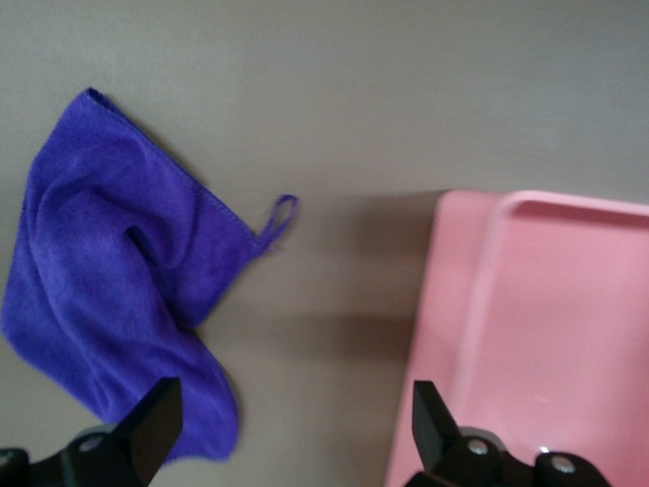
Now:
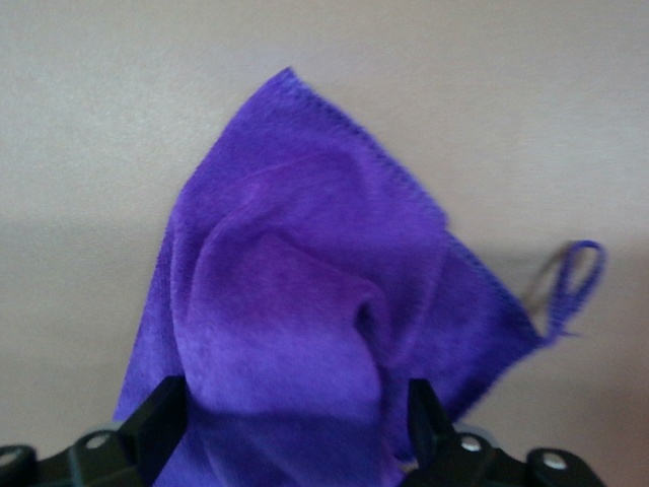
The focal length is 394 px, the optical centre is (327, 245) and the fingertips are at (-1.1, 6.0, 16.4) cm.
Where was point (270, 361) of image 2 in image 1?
[80, 259]
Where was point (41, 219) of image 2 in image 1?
out of view
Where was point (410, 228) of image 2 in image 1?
[171, 186]
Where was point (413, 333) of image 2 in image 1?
[182, 248]
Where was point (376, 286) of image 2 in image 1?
[142, 218]
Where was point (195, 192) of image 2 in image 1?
[40, 163]
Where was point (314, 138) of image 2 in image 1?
[114, 131]
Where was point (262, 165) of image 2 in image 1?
[82, 147]
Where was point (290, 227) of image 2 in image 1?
[105, 185]
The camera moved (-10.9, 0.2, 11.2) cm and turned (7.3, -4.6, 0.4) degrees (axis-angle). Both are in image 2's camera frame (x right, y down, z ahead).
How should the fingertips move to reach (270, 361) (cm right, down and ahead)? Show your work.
Same point in image 1: (80, 259)
Lens distortion: small
With the camera's turn undone = (80, 259) rotated by (-7.3, 4.6, -0.4) degrees = (120, 310)
Parallax in x = 120 - 270 = -150 px
Pixels from centre = 120 - 327 = -207 px
Depth = (focal length × move right - pixels from centre × move ahead) / parallax = (394 × (-10.9) - (-207) × 11.2) / (-150) = (-4294.6 - (-2318.4)) / (-150) = -1976.2 / (-150) = 13.2 cm
Right of the camera = (x - centre x) × depth / focal length = (270 - 327) × 13.2 / 394 = -1.9 cm
Down from the camera = (y - centre y) × depth / focal length = (361 - 245) × 13.2 / 394 = 3.9 cm
Offset = (right, down, depth) - fingertips = (-1.9, 3.9, 13.2) - (-1.1, 6.0, 16.4) = (-0.8, -2.1, -3.2) cm
Would closing now pinch that exact spot? no
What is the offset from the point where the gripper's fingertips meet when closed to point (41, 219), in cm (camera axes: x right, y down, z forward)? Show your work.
Same point in image 1: out of view, so can't triangulate
Depth ≈ 16.1 cm
Right of the camera = (x - centre x) × depth / focal length = (41 - 327) × 16.1 / 394 = -11.7 cm
Down from the camera = (y - centre y) × depth / focal length = (219 - 245) × 16.1 / 394 = -1.1 cm
Offset = (right, down, depth) - fingertips = (-11.7, -1.1, 16.1) - (-1.1, 6.0, 16.4) = (-10.6, -7.1, -0.3) cm
Would closing now pinch that exact spot? no
